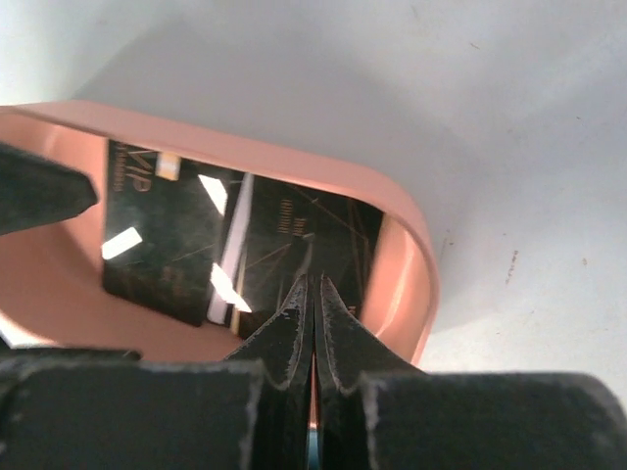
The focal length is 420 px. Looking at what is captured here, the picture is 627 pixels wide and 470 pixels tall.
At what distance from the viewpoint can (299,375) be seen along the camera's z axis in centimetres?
6.6

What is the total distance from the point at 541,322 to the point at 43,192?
0.631 ft

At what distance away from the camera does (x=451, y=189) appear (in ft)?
0.543

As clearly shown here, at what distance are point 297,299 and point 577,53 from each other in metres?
0.125

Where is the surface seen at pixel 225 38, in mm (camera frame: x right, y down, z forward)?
(-34, -76, 163)

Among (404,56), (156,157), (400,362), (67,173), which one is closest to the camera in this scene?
(400,362)

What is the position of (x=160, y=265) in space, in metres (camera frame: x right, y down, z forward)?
(-0.071, 0.014, 0.196)

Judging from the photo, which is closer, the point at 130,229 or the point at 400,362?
the point at 400,362

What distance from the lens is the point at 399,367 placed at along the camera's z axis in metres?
0.071

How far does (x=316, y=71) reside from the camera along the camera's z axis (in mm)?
160

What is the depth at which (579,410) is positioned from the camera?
0.102 feet

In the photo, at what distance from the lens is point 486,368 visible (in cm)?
19.1

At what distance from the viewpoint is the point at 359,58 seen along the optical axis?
0.510 ft

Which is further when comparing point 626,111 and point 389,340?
point 389,340

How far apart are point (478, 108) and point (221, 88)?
3.92 inches

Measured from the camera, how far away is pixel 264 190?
17.1 centimetres

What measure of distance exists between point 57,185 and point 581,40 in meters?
0.175
